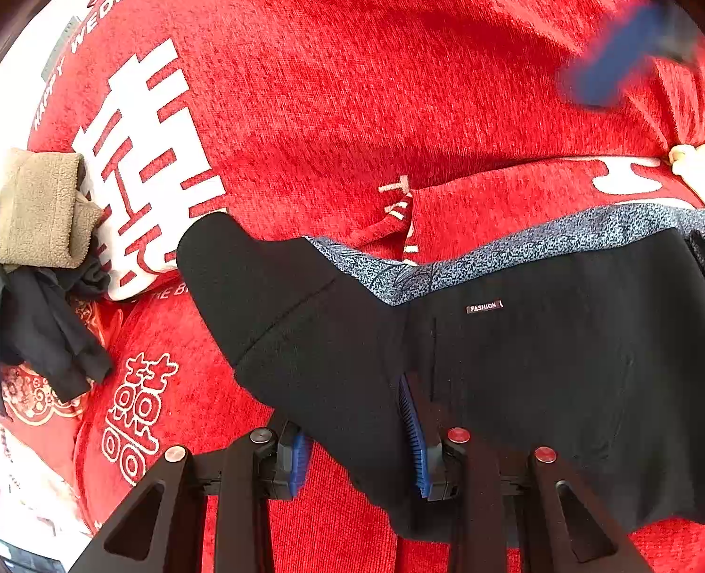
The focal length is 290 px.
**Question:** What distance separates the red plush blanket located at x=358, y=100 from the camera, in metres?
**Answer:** Roughly 0.251 metres.

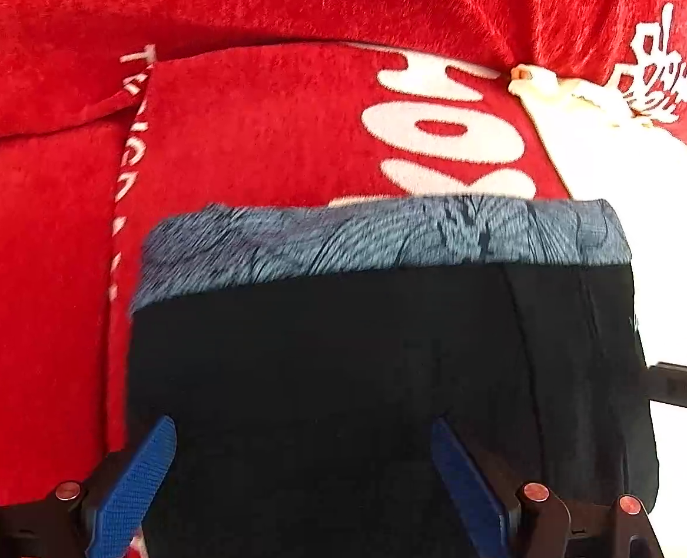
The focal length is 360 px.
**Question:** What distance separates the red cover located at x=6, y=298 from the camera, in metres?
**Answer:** Roughly 0.167 metres.

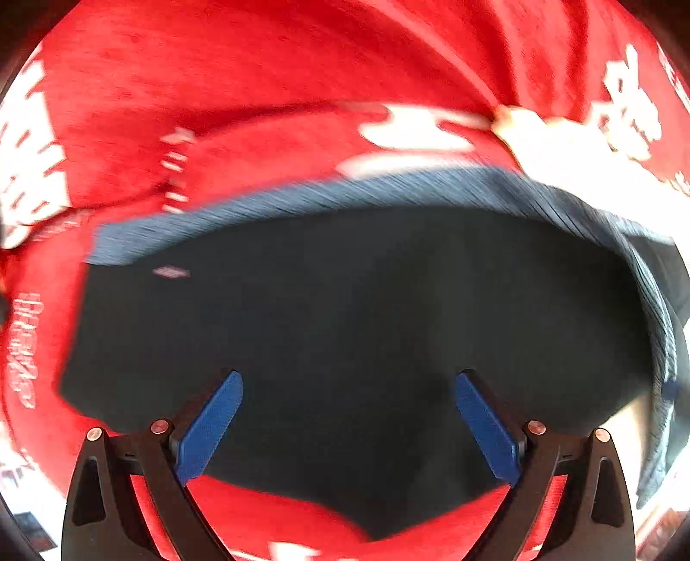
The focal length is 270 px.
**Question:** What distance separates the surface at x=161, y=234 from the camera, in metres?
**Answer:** Roughly 0.173 metres.

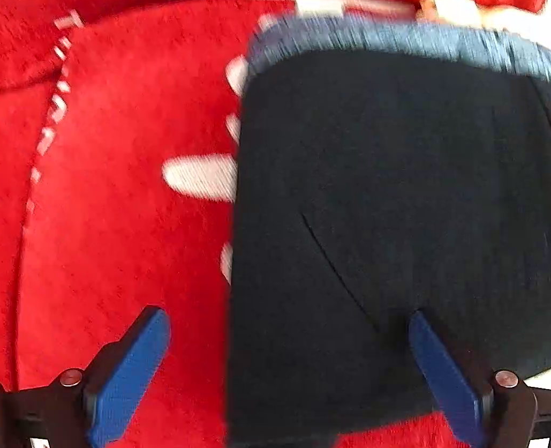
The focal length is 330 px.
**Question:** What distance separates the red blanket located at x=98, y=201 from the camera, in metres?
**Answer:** Roughly 0.198 metres.

